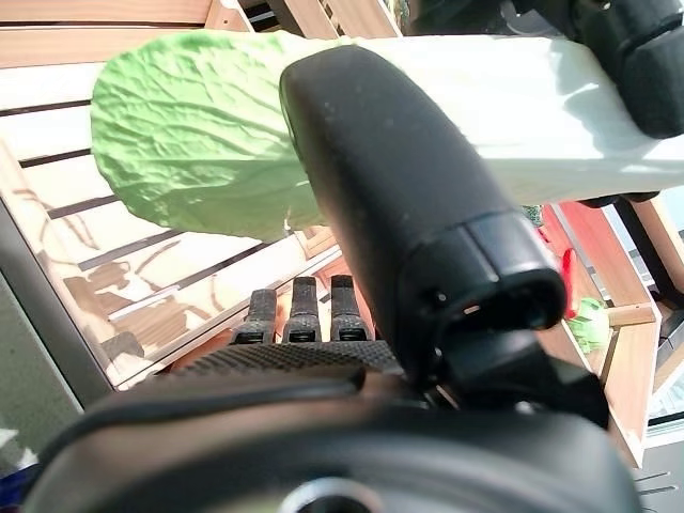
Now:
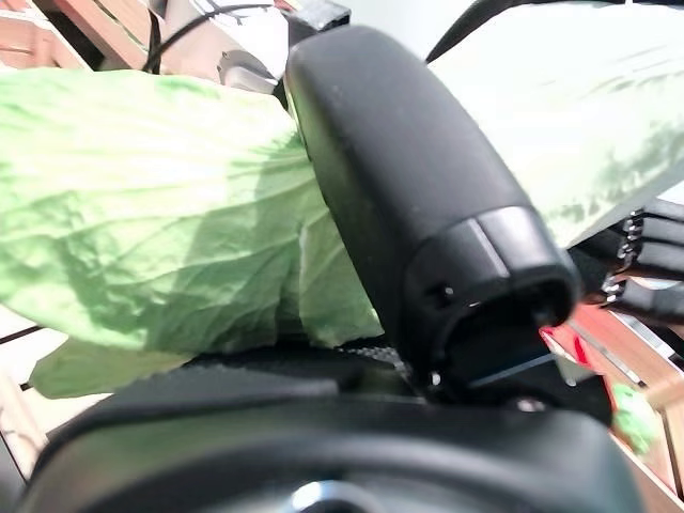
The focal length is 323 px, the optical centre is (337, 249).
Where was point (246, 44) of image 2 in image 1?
out of view
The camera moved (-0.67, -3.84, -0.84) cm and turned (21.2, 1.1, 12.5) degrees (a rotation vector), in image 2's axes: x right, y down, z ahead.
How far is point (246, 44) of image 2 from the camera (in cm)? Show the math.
Same point in image 1: out of view, so can't triangulate
Depth ≈ 23.6 cm
